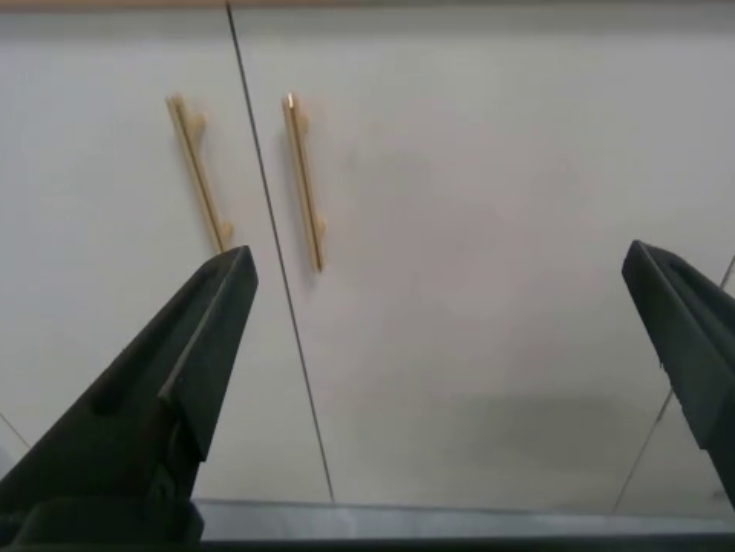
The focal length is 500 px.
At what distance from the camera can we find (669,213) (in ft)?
1.26

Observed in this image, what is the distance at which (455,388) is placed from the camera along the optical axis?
553mm

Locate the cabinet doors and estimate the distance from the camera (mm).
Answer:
(454, 307), 474 mm

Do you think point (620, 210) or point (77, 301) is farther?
point (77, 301)

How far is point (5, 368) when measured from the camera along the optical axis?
0.63 metres

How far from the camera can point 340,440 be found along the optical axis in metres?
0.65

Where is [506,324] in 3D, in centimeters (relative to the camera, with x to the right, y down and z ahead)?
(13.7, 4.8, 48.1)

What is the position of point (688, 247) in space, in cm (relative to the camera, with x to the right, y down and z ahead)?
(27.3, -2.4, 40.2)

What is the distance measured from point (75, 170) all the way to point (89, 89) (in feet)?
0.26

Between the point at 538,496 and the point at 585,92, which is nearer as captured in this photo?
the point at 585,92

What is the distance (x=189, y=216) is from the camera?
17.46 inches

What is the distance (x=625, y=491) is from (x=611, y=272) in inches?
16.29

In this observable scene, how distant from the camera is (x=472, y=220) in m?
0.41

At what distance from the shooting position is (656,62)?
0.31 meters

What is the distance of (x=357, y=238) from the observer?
43.4cm

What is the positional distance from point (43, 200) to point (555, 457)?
0.63 metres

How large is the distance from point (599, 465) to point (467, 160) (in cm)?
47.7
